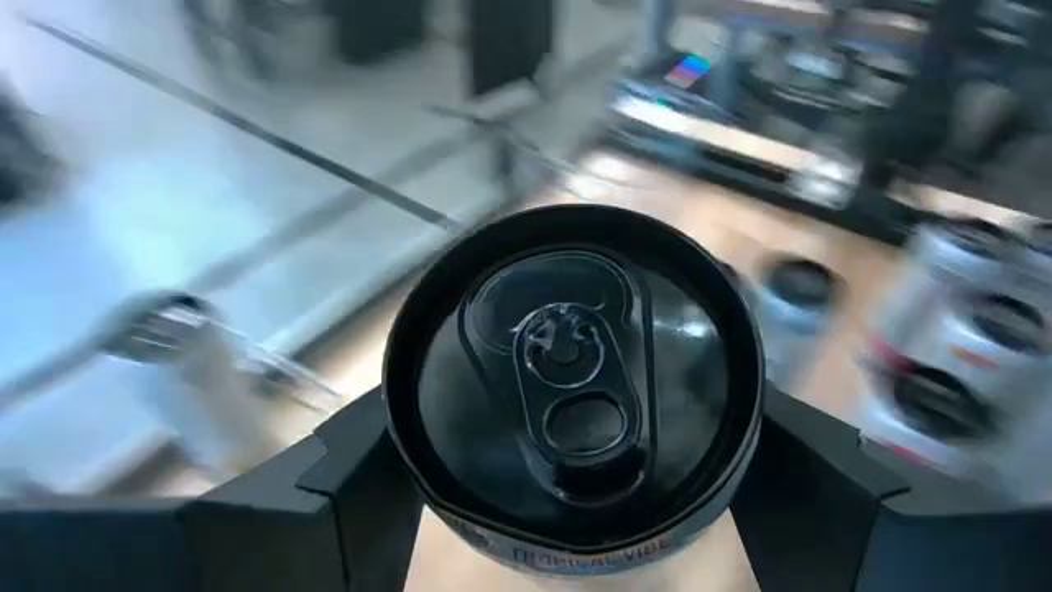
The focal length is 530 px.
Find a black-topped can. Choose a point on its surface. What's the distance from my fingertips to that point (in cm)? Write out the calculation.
Where the fingertips would meet: at (579, 393), depth ≈ 11.0 cm
Black-topped can: at (576, 360), depth ≈ 8.1 cm
Ahead = object depth - fingertip depth = 8.1 - 11.0 = -2.9 cm
Right of the fingertips ≈ -0.3 cm
Down from the fingertips ≈ -1.0 cm
Straight-line distance = sqrt(ahead^2 + right^2 + down^2) = sqrt((-2.9)^2 + (-0.3)^2 + (-1.0)^2) = 3.1 cm
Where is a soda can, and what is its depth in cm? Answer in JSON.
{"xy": [959, 245], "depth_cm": 39.4}
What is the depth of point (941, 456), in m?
0.27
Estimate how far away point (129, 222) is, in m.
2.17
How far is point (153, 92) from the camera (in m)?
3.07
